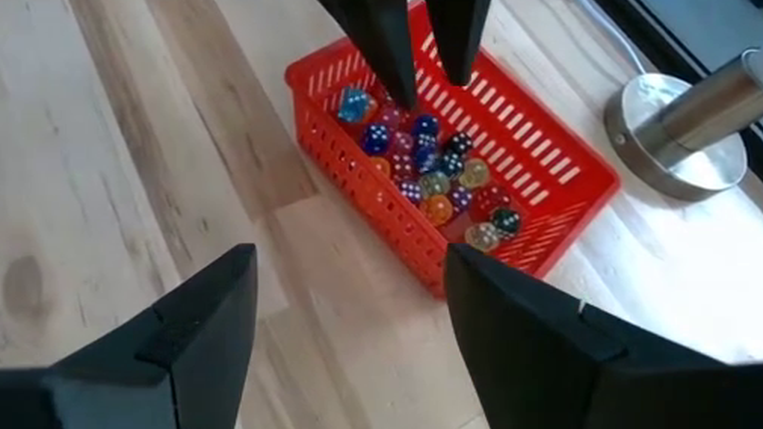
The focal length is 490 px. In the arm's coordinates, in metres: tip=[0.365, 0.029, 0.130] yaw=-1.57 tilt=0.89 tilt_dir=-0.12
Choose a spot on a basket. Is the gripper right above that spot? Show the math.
Basket: at (555, 175)
Going straight down, the gripper lands at: (290, 363)
Offset right in the image ≈ 0.145 m
Offset up in the image ≈ 0.100 m
Image right, in the arm's axes = (cos(yaw), sin(yaw)) = (cos(-1.57), sin(-1.57)) = (0.001, -1.000)
Image up, in the arm's axes = (-sin(yaw), cos(yaw)) = (1.000, 0.001)
Move = offset right × image right + offset up × image up = 0.145 × (0.001, -1.000) + 0.100 × (1.000, 0.001) = (0.100, -0.145) m
Goal = tip + move = (0.365, 0.029) + (0.100, -0.145) = (0.465, -0.116) m
Distance to move = √(0.100² + (-0.145)²) = 0.176 m
Lined up (within 0.02 m)? 0.176 ≥ 0.02, so no
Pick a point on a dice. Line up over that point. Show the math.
Dice: at (378, 133)
Going straight down, the gripper lands at: (290, 363)
Offset right in the image ≈ 0.046 m
Offset up in the image ≈ 0.126 m
Image right, in the arm's axes = (cos(yaw), sin(yaw)) = (cos(-1.57), sin(-1.57)) = (0.001, -1.000)
Image up, in the arm's axes = (-sin(yaw), cos(yaw)) = (1.000, 0.001)
Move = offset right × image right + offset up × image up = 0.046 × (0.001, -1.000) + 0.126 × (1.000, 0.001) = (0.126, -0.046) m
Goal = tip + move = (0.365, 0.029) + (0.126, -0.046) = (0.491, -0.017) m
Distance to move = √(0.126² + (-0.046)²) = 0.134 m
Already lined up (within 0.02 m)? 0.134 ≥ 0.02, so no
